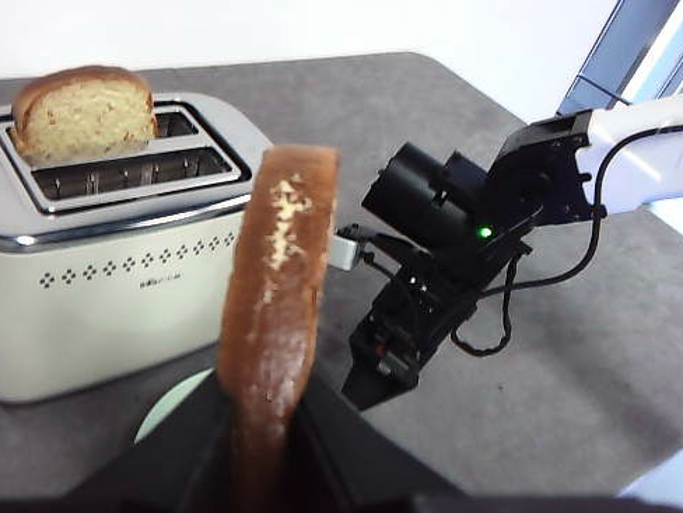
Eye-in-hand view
- Should a planner that only sees the right half of the picture be able to grasp the toaster?
- no
- Suppose a camera move to centre the toaster is too small. Which side of centre will the toaster still be on, left or right?
- left
